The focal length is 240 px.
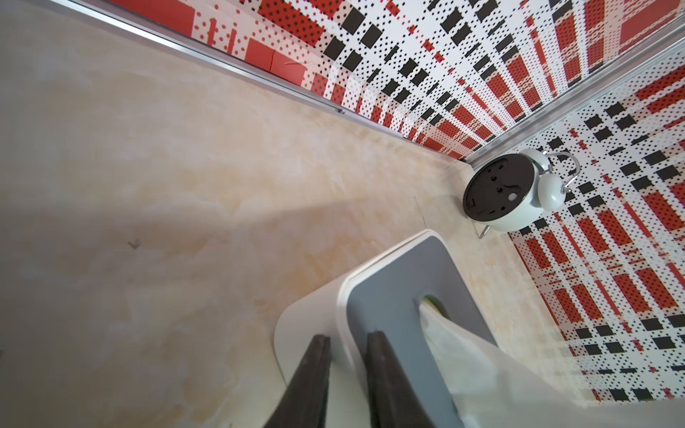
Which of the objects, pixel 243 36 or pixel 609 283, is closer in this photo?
pixel 243 36

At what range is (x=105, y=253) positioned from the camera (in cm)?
10.4

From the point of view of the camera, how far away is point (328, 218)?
201 mm

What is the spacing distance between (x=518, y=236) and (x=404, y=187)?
0.454m

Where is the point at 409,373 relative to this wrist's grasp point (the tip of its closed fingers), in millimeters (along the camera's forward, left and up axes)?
(11, -28, -16)

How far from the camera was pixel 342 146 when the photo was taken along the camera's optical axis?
26.2 centimetres

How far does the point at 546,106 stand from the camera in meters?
0.529

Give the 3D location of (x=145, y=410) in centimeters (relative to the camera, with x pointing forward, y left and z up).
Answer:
(9.2, 7.7, -7.1)

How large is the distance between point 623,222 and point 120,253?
0.745 meters

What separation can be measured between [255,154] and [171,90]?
0.063m

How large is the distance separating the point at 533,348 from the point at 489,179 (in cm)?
25.3

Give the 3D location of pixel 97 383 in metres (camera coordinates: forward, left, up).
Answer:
(0.088, 0.091, -0.059)

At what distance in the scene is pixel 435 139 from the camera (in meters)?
0.503

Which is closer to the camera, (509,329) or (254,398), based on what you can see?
(254,398)

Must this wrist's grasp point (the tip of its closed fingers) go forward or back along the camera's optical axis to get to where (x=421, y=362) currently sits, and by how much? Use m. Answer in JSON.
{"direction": "forward", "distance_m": 0.019}

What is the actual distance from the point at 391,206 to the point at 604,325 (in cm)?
57.0

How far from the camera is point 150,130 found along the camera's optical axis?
0.139 meters

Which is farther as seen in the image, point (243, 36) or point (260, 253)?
point (243, 36)

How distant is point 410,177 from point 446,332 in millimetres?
247

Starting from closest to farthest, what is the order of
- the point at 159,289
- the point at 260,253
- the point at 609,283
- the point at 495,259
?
the point at 159,289, the point at 260,253, the point at 495,259, the point at 609,283

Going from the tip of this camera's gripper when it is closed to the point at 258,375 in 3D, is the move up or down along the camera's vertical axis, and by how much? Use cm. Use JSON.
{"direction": "down", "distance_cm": 2.6}

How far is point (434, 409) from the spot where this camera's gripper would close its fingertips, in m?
0.052

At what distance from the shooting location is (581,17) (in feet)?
1.138

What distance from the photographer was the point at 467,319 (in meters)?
0.155

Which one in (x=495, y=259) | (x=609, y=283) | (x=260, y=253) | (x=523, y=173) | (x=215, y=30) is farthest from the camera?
(x=609, y=283)

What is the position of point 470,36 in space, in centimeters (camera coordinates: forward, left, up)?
(32.3, -16.7, 22.0)

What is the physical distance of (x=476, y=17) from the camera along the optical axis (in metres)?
0.301
